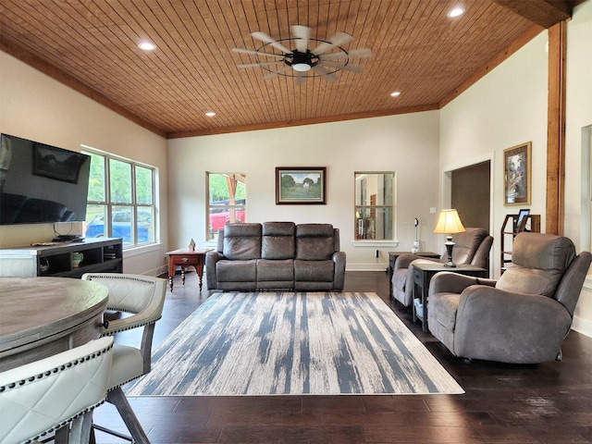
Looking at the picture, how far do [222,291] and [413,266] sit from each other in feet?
9.14

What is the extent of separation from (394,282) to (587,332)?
76.5 inches

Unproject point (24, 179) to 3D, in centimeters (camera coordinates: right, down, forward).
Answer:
(-265, -41, 329)

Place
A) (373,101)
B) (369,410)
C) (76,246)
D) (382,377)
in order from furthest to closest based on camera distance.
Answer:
(373,101) > (76,246) > (382,377) > (369,410)

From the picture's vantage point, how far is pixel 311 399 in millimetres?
2127

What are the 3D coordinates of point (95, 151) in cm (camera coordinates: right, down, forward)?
(-282, -100, 475)

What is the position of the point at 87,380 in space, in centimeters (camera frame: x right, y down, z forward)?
(-48, 37, 78)

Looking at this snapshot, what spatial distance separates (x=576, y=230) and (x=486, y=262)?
863 millimetres

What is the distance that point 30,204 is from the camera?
134 inches

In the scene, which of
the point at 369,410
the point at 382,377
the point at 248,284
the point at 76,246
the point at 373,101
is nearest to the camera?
the point at 369,410

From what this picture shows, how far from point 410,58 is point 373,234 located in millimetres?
3674

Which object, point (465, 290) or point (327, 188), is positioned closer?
point (465, 290)

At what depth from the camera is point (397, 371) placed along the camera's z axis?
2494 mm

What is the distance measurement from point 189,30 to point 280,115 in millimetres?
3340

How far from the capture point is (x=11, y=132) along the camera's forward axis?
3.27 meters

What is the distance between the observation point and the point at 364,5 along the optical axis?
3.00 m

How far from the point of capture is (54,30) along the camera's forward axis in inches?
119

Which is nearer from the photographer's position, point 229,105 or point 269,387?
point 269,387

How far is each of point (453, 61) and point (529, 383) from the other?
402 centimetres

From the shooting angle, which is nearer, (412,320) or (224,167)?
(412,320)

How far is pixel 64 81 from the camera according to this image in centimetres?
396

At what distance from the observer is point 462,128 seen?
18.9 feet

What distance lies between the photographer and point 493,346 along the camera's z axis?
254 cm
